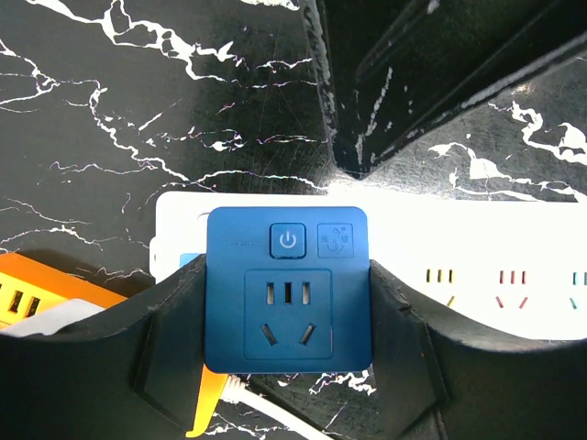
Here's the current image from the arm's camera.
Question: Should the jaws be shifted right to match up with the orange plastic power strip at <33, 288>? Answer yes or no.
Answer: No

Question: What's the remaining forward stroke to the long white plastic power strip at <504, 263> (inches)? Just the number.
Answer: 1.2

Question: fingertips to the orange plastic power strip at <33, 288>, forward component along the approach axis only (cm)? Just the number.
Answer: 1.4

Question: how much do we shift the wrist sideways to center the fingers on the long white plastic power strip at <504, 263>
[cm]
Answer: right 11.9

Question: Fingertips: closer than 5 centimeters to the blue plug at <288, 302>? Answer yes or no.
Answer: Yes

